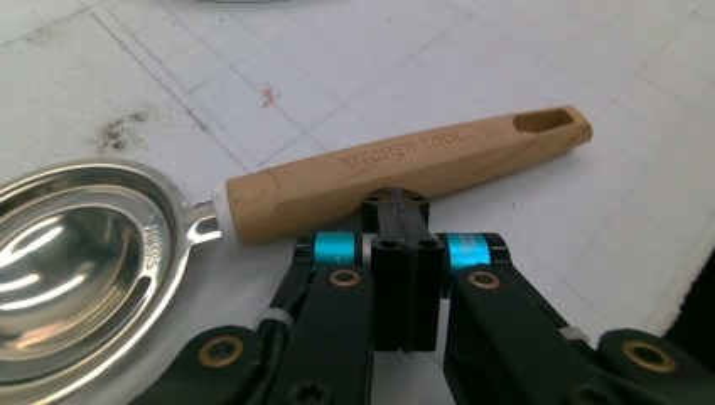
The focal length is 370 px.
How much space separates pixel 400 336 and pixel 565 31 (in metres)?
0.159

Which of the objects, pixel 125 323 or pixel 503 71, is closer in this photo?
pixel 125 323

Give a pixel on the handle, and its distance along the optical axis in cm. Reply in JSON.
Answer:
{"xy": [405, 166], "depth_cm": 10.2}

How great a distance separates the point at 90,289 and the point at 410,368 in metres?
0.092

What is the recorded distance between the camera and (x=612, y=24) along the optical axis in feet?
0.536

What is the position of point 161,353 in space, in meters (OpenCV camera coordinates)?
(-0.051, 0.040, 0.095)

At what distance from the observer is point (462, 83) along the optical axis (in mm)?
144

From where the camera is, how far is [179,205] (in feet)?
0.371

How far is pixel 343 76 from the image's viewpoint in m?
0.145

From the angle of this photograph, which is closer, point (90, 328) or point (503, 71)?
point (90, 328)

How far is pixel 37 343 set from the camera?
9.6cm

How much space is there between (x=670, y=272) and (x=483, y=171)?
62 mm

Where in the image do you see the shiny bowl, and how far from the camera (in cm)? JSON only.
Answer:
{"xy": [76, 270], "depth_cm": 10.5}

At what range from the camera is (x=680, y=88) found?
0.473 ft

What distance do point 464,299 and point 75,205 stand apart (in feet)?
0.398

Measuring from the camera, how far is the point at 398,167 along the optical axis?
10.1 centimetres

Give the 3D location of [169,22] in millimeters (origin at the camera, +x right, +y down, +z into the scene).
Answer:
(-83, -80, 162)

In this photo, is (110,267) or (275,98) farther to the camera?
(275,98)

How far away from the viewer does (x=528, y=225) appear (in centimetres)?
11.4
